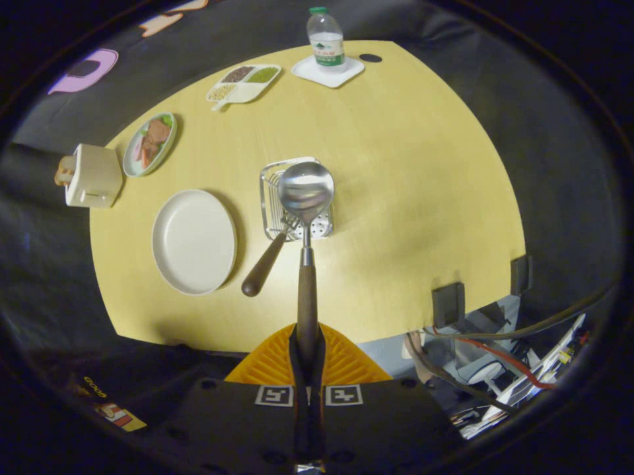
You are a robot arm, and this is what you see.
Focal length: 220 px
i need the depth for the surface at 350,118 34 cm
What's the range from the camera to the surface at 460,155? 31 cm
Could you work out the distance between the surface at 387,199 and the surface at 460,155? 19 cm
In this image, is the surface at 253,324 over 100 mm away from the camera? yes
